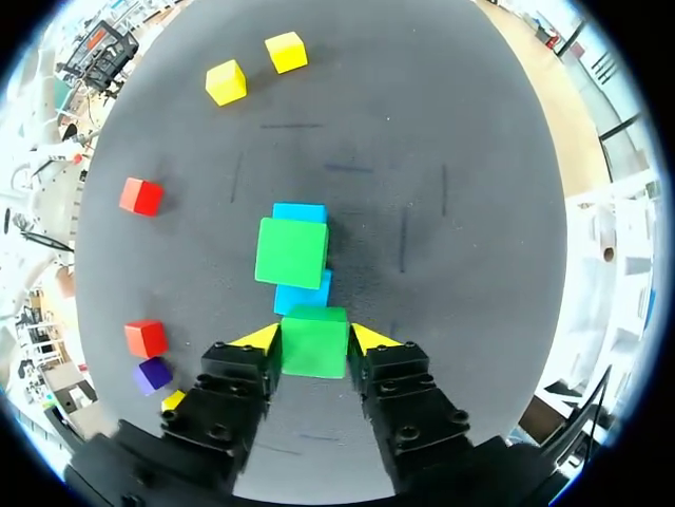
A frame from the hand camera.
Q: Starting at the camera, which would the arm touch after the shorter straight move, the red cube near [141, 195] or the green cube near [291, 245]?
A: the green cube
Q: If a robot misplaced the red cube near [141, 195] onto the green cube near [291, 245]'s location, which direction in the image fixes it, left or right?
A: left
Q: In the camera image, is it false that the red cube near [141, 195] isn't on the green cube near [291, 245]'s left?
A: yes
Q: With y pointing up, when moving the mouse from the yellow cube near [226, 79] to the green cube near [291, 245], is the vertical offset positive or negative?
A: negative
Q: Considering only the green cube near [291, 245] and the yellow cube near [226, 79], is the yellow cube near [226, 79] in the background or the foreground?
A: the background
